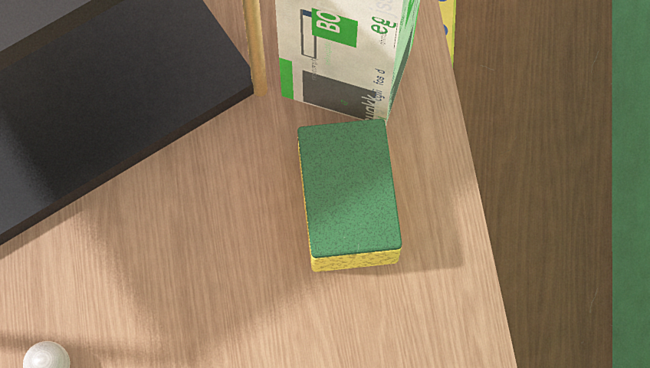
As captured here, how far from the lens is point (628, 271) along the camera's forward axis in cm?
131.7

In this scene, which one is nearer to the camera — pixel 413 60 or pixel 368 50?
pixel 368 50

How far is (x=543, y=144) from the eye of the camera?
4.764ft

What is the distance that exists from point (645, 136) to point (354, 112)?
0.590m

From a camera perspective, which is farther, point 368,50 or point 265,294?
point 265,294

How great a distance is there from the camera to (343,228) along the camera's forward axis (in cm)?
74.2

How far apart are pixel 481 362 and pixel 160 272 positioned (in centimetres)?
21.4

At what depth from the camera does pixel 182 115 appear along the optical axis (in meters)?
0.792

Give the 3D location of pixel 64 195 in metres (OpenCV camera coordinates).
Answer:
(-0.170, 0.008, 0.772)

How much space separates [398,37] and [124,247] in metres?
0.234

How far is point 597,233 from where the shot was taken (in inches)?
55.67

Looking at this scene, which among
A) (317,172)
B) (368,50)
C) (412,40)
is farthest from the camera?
(412,40)

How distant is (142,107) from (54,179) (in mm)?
75

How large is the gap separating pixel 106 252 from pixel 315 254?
5.60 inches

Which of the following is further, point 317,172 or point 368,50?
point 317,172

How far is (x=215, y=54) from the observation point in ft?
2.648

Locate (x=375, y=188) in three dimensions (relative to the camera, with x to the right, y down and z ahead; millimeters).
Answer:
(32, 3, 752)

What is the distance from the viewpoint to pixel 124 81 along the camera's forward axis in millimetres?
800

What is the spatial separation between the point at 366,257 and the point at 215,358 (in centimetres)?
11.5

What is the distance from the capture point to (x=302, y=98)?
2.646ft

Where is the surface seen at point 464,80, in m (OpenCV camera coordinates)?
(0.173, -0.129, 1.480)

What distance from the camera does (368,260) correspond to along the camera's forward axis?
0.759m

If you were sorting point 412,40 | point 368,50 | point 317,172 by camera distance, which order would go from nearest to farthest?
point 368,50 → point 317,172 → point 412,40
